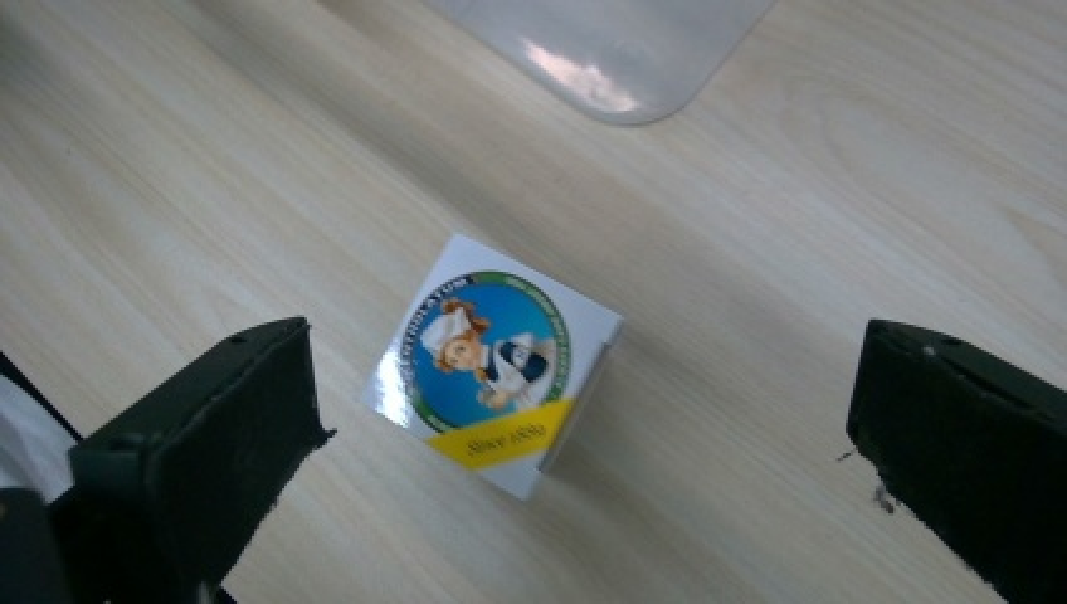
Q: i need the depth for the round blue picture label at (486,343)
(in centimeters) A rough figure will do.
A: roughly 12 centimeters
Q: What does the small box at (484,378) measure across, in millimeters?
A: roughly 43 millimeters
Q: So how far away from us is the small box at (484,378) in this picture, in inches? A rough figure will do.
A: roughly 5 inches
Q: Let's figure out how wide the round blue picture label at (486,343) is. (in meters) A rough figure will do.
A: roughly 0.04 meters
